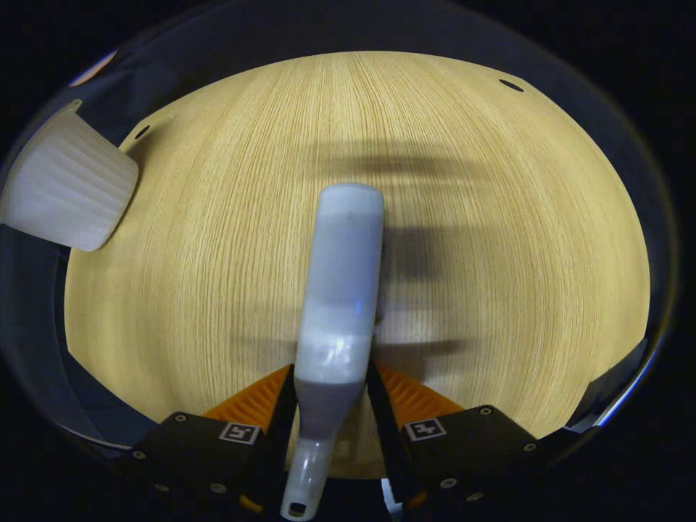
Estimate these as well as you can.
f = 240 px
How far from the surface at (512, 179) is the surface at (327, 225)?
About 16.4 cm

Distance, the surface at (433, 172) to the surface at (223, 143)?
About 19.9 cm

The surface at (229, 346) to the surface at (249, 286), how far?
About 5.1 cm

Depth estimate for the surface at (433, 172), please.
About 15.4 cm

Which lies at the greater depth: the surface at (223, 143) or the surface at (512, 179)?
The surface at (223, 143)

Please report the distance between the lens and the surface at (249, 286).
About 14.2 cm

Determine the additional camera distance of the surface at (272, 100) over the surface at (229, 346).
About 6.0 cm

